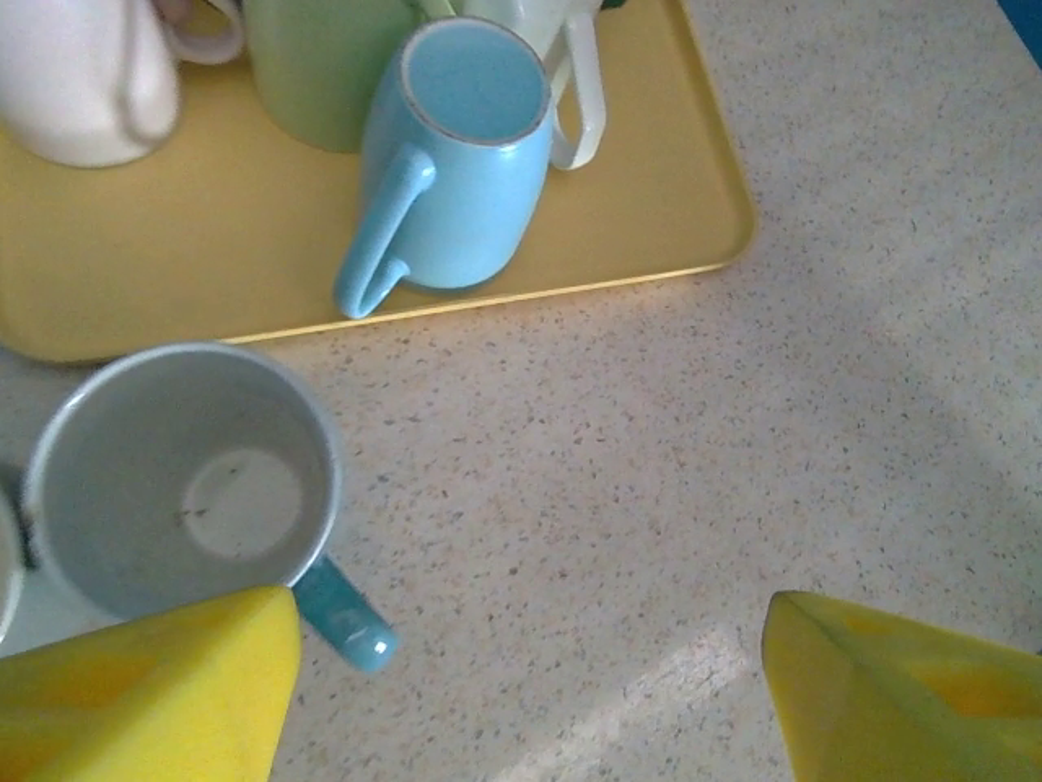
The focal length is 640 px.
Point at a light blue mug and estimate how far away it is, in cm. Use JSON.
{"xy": [458, 137], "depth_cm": 21.8}
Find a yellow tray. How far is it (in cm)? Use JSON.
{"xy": [215, 237], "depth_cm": 29.4}
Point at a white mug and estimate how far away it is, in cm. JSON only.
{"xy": [88, 72], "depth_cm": 24.4}
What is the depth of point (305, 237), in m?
0.305
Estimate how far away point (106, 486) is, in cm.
20.2
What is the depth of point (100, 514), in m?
0.195
